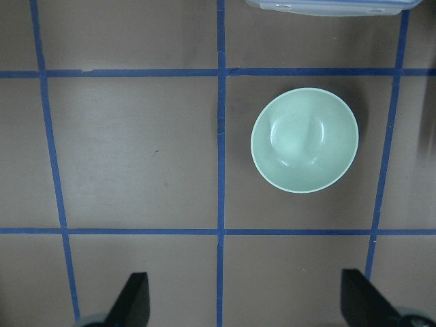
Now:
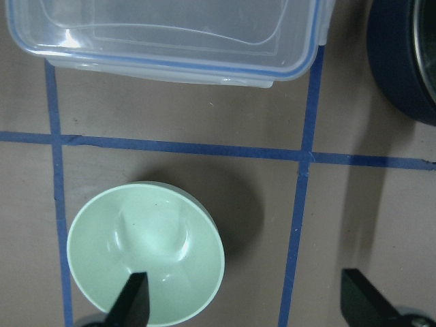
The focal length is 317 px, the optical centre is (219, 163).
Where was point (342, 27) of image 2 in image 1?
out of view
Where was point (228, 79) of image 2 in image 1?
[372, 9]
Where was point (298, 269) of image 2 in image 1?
[391, 155]
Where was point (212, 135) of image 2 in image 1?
[334, 61]
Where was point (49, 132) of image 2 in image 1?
[216, 67]
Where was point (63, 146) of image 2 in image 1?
[226, 77]
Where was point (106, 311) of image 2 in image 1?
[273, 185]
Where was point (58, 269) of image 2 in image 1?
[215, 172]
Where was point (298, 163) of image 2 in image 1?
[392, 77]
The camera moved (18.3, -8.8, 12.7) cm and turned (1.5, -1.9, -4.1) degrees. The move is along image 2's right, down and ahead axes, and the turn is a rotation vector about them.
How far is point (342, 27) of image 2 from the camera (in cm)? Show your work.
In image 1: out of view, so can't triangulate
Depth by eye ≈ 26.3 cm
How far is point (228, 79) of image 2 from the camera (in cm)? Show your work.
In image 1: (372, 9)
Lens distortion: small
Without the rotation = (372, 9) rotated by (-1.5, 1.9, 4.1) degrees = (394, 28)
Shift in x = 394 - 228 = 166 px
Pixels from centre = 394 - 219 = 175 px
Depth = (focal length × move right - pixels from centre × move ahead) / shift = (317 × 18.3 - 175 × 12.7) / 166 = (5801.1 - 2222.5) / 166 = 3578.6 / 166 = 21.6 cm
